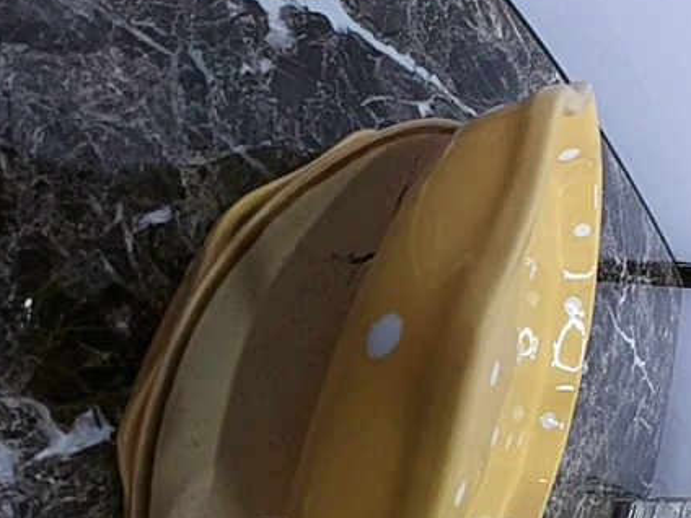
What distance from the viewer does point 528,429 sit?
206 millimetres

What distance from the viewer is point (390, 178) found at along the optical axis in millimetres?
111

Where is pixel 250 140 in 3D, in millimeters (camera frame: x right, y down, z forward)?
(-26, -33, 152)

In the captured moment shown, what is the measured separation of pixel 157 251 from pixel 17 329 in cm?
4.0

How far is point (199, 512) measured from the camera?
0.299 feet

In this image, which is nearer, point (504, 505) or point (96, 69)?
point (96, 69)

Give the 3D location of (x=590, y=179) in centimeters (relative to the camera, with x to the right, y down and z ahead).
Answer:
(7.0, -2.3, 14.9)

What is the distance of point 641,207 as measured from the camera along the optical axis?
1.589 ft

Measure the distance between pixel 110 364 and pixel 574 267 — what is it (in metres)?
0.16

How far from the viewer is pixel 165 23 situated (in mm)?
130

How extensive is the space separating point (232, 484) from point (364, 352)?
0.04 metres

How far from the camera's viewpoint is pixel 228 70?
14.6cm

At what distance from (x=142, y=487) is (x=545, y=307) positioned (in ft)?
0.51

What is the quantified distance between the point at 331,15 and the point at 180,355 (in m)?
0.13

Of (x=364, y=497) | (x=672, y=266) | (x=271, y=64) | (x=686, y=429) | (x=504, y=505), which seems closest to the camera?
(x=364, y=497)

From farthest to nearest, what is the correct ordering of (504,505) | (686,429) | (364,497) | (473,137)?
(686,429) → (504,505) → (473,137) → (364,497)

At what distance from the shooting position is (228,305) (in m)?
0.10

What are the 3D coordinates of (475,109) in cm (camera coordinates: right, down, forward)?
(5.8, -6.7, 24.1)

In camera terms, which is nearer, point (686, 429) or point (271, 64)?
point (271, 64)

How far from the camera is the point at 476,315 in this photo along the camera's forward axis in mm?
65

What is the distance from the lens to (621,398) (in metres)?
0.46

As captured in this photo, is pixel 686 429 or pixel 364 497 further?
pixel 686 429

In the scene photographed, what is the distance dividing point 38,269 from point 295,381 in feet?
0.20
